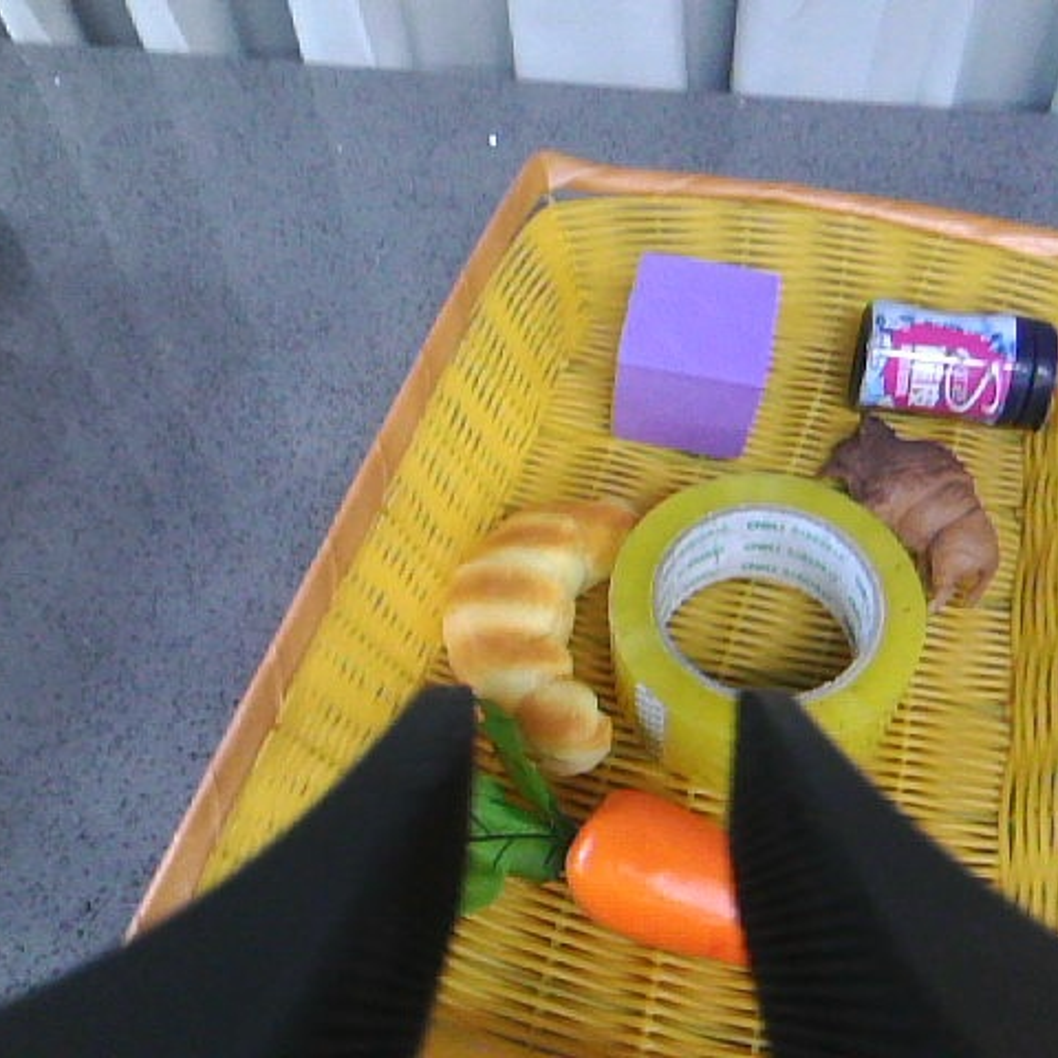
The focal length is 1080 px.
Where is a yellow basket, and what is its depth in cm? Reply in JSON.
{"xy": [1043, 748], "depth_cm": 38.3}
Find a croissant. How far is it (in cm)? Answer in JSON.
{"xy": [510, 611], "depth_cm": 38.9}
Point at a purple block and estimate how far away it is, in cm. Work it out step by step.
Pixel: (702, 318)
Edge pixels: (678, 447), (711, 263)
Size in the image = √((711 - 678)² + (447 - 263)²) = 187 px
True size ≈ 7.9 cm
Depth = focal length · true size / size in the image = 1080 · 7.9 / 187 = 45.6 cm
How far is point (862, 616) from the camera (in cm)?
39.5
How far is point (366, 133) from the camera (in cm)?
62.7
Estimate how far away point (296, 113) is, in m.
0.638
